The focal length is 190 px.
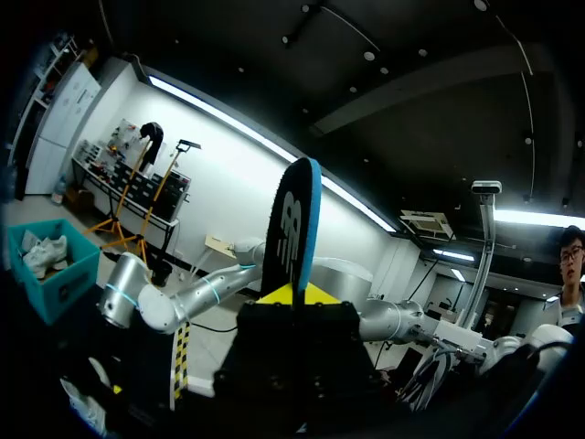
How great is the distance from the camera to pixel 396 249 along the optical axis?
4504 millimetres

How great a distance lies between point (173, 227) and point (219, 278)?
268.7 centimetres

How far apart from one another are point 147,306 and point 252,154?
3.126 m

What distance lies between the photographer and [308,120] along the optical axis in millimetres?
2959

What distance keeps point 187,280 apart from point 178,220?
0.940 m

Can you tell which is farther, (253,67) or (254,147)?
(254,147)

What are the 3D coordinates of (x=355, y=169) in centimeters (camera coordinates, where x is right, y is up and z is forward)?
(114.7, 89.9, 356.9)

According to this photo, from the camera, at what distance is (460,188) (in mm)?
2487

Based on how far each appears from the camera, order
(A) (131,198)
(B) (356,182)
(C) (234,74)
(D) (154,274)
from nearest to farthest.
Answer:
(D) (154,274), (A) (131,198), (C) (234,74), (B) (356,182)

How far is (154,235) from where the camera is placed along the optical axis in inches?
101.86

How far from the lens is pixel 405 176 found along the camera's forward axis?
322.7cm

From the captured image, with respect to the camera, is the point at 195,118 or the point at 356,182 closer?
the point at 195,118

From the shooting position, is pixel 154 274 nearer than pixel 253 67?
Yes

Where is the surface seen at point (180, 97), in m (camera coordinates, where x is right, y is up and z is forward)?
(-1.961, 2.004, 2.365)

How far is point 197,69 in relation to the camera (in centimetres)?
226.0

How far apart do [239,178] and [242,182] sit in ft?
0.254

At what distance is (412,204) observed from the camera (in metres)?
3.709

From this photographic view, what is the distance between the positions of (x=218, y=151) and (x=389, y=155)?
291.8 cm

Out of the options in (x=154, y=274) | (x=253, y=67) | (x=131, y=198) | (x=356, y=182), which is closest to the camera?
(x=154, y=274)

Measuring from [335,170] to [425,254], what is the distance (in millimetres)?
3824

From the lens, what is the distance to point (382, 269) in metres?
4.513

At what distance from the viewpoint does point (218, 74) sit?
241.9 centimetres

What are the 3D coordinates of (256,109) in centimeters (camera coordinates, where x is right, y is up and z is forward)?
(-64.8, 173.0, 274.7)
